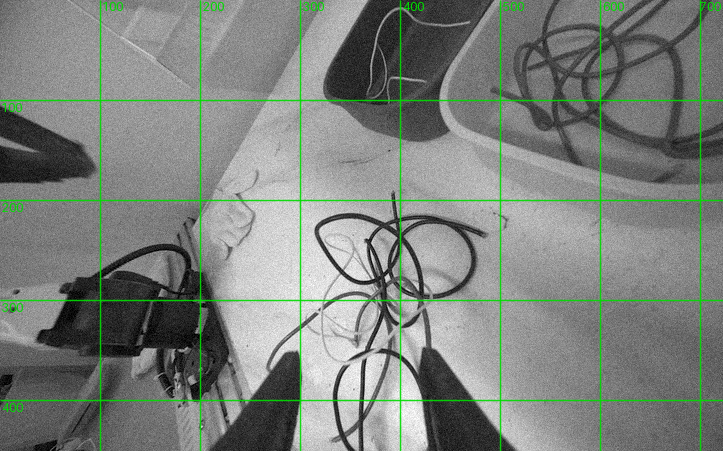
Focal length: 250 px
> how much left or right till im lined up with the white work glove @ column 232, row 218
205 mm to the left
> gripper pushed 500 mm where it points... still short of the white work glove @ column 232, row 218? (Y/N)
N
